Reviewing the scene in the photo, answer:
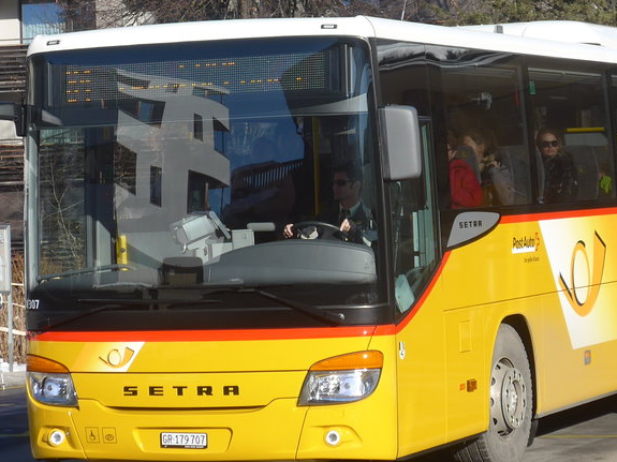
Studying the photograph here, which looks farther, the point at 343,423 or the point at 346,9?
the point at 346,9

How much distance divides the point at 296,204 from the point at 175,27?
1.43 metres

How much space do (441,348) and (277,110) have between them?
1.78 metres

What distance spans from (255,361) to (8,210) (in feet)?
135

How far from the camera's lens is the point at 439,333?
10620 millimetres

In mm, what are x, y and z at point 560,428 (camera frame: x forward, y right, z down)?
(14305, 2055, 1607)

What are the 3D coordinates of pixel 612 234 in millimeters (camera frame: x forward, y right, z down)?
(13467, 2344, 27)

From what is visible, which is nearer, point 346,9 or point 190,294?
point 190,294

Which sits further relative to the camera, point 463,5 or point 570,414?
point 463,5

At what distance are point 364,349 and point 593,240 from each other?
3665 millimetres

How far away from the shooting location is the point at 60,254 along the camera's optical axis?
10615 mm

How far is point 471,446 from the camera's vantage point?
11411 mm

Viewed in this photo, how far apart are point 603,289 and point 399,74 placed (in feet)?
11.3

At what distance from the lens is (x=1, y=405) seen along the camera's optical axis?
18960 mm

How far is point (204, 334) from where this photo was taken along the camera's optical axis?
10184 millimetres

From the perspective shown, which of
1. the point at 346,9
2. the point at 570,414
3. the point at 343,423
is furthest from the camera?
the point at 346,9

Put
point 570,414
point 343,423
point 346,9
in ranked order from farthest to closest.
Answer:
point 346,9 → point 570,414 → point 343,423

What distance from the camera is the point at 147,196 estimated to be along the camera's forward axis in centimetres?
1034

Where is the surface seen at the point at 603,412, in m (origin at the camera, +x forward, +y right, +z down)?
(15.36, 2.58, 1.59)

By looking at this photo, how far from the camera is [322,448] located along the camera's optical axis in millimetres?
10068

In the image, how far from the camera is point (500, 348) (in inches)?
454

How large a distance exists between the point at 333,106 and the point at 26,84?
2.04m

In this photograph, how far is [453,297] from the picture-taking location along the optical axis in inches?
426
